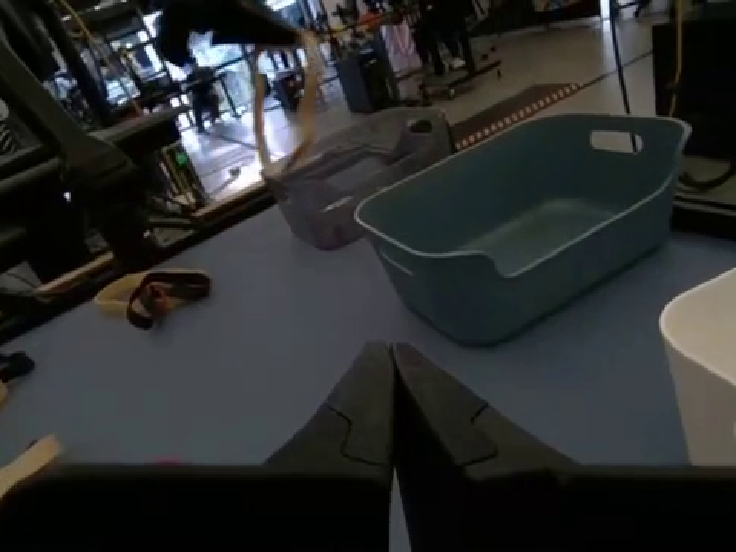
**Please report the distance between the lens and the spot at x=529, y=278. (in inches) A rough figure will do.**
12

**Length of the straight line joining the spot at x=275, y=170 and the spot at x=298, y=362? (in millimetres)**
304

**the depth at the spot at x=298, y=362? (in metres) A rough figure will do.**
0.37

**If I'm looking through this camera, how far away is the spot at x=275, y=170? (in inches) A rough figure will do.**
24

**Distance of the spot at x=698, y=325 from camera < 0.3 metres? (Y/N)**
Y

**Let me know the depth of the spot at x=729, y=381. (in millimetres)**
149

